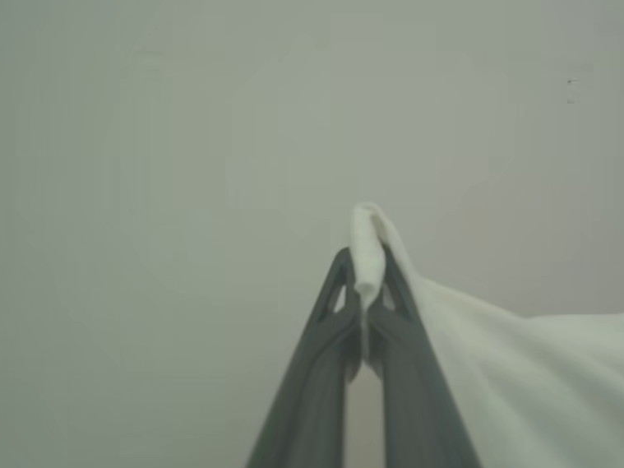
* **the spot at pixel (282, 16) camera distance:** 14.4 inches
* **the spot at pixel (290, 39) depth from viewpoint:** 14.4 inches
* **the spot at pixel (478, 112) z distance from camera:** 15.3 inches
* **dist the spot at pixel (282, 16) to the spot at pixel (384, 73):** 4.1 inches
